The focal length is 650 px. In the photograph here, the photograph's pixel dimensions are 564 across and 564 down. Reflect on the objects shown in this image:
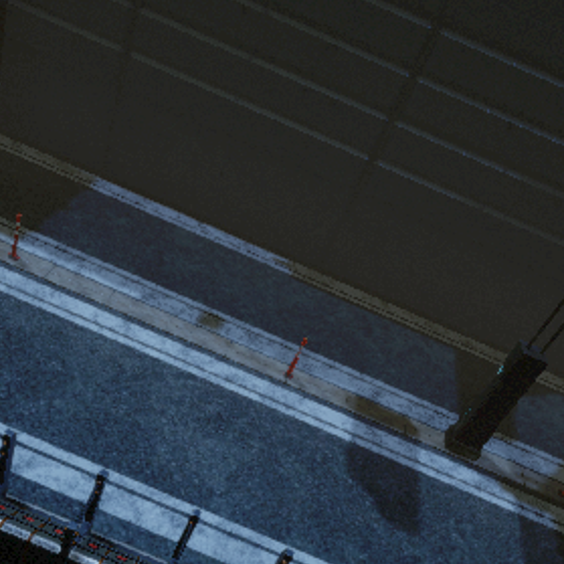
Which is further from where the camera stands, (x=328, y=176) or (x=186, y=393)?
(x=328, y=176)

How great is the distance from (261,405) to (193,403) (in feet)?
4.33

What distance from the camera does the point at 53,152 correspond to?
16630 mm

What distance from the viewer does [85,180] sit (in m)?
16.0

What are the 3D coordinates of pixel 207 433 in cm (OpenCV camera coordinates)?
(-124, 251, 1030)

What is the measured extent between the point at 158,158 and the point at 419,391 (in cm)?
831

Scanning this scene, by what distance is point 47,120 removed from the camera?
16193mm

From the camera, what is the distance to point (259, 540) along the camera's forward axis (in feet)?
29.2

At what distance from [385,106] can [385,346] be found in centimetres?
518

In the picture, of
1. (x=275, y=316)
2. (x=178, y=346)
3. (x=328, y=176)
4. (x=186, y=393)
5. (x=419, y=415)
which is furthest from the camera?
(x=328, y=176)

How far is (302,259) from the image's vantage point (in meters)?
16.8

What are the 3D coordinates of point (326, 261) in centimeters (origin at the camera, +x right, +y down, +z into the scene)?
(107, -42, 1656)

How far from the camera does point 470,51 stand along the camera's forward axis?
1384cm

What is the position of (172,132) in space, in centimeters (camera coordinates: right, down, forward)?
(-264, -345, 1579)

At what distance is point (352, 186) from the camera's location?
50.6 ft

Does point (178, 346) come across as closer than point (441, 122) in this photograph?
Yes

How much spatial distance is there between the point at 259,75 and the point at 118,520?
10086 millimetres

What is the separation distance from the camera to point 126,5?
573 inches

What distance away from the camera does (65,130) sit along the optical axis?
16.2 m

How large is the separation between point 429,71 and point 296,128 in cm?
299

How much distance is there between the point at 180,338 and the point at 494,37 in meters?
8.63

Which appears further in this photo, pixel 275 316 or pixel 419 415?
pixel 275 316

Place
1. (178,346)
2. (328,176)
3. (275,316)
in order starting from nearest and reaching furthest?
(178,346) → (275,316) → (328,176)
